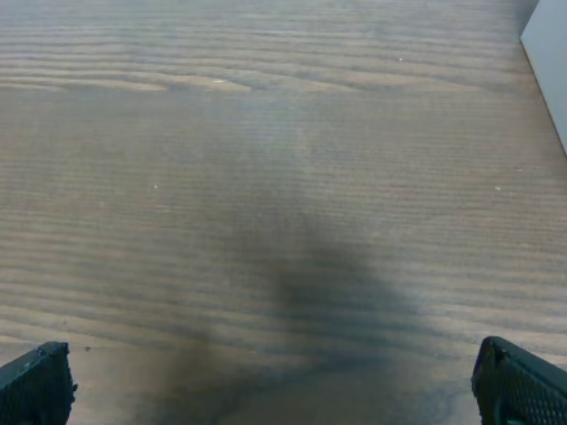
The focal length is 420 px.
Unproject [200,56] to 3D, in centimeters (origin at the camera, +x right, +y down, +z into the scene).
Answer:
(-6.4, -11.8, 31.8)

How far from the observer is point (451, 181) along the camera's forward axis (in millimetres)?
251

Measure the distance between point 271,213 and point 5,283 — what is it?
14.7 centimetres

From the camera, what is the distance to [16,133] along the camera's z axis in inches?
10.86

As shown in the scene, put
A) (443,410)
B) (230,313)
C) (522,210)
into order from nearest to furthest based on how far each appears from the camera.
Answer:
1. (443,410)
2. (230,313)
3. (522,210)

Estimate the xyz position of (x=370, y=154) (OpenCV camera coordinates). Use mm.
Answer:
(53, -36, 263)

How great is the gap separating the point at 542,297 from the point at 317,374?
118mm

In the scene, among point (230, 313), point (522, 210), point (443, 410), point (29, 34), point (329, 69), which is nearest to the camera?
point (443, 410)

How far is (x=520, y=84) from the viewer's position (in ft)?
0.980

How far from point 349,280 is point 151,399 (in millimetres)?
109

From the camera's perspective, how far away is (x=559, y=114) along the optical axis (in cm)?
27.1

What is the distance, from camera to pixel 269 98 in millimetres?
292

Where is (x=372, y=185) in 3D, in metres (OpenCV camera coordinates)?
(0.051, -0.016, 0.250)

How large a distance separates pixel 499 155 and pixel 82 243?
0.821 feet

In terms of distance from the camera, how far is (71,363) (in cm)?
19.3

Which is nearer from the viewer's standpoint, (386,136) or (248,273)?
(248,273)

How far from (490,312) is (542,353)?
0.027 metres

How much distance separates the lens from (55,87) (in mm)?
301

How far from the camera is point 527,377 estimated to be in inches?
3.09

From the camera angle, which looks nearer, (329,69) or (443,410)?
(443,410)

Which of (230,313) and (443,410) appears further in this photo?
(230,313)

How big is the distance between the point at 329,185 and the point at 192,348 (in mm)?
118

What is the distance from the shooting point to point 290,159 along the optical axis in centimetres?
26.1
